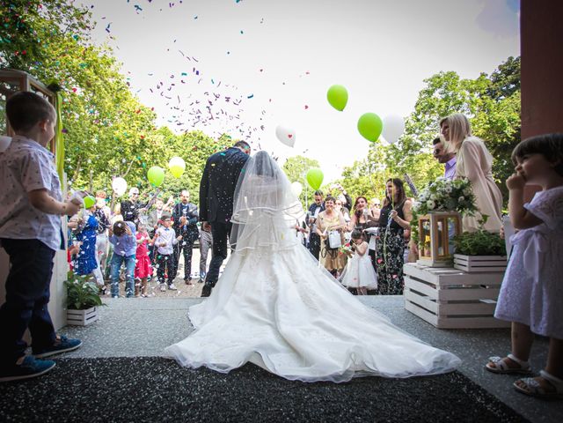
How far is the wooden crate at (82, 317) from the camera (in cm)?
331.4
